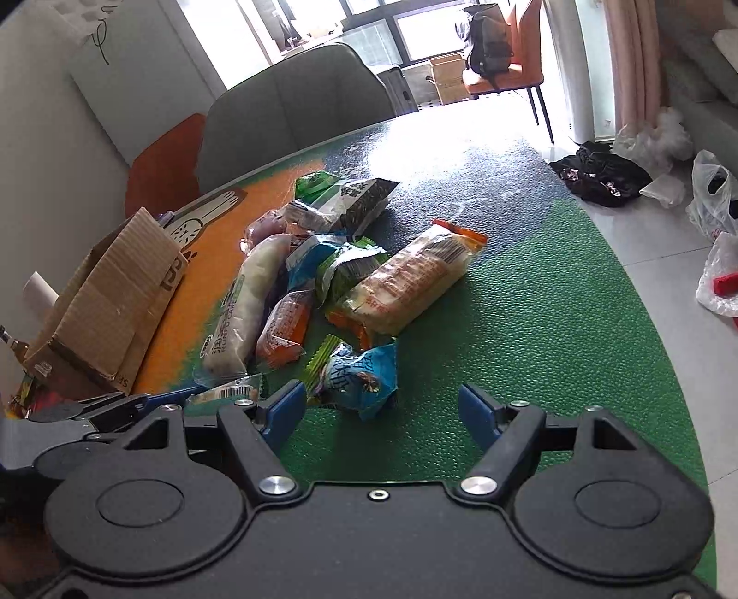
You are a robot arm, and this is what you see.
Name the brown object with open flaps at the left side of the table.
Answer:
A cardboard box.
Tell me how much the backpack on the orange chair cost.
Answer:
I can't tell its price from the photo.
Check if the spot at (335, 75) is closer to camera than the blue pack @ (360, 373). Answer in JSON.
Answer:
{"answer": false}
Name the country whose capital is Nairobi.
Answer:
Nairobi is the capital of Kenya.
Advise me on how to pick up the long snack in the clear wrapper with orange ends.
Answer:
Grip it gently around the middle.
